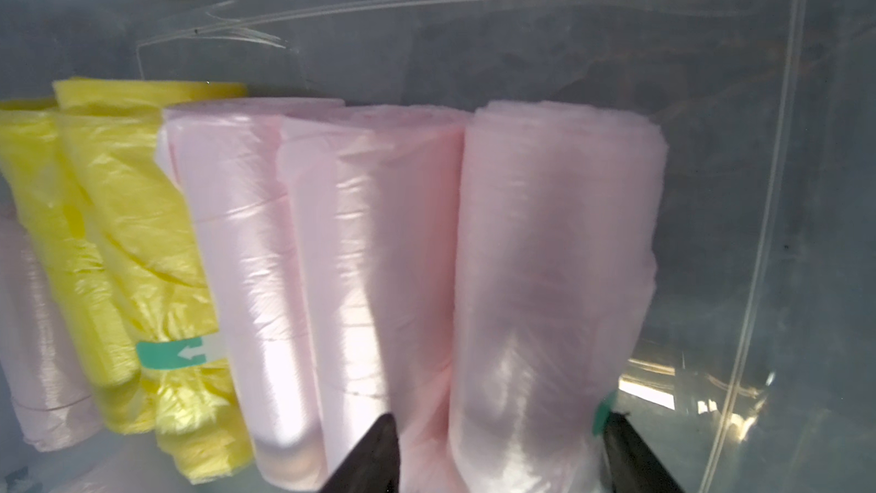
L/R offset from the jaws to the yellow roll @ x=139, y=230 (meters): 0.105 left
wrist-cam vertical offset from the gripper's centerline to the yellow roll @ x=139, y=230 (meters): 0.039 up
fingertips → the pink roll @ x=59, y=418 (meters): 0.264
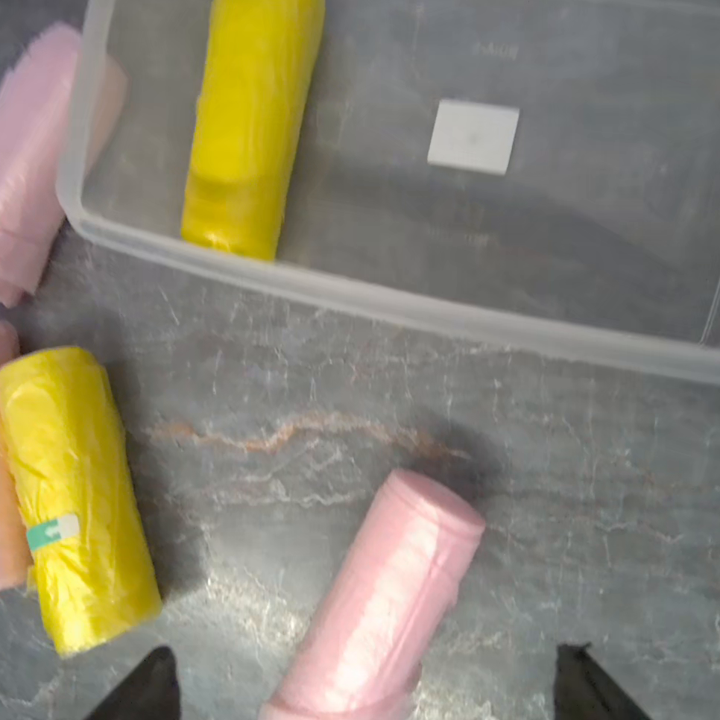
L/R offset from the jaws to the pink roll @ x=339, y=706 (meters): 0.009 left
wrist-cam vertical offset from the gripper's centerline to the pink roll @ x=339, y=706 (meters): 0.113 down
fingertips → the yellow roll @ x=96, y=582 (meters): 0.194
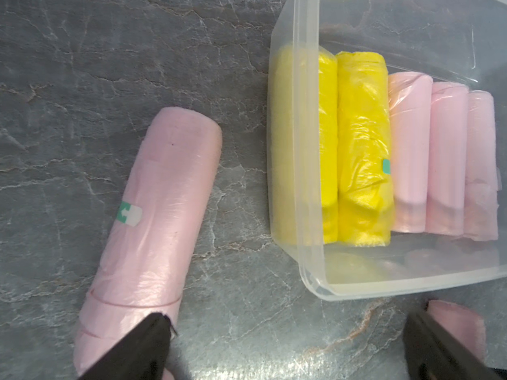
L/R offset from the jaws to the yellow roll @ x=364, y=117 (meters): 0.063 right
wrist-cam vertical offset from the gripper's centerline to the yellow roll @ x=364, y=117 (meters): 0.030 up
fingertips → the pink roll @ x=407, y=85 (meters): 0.208
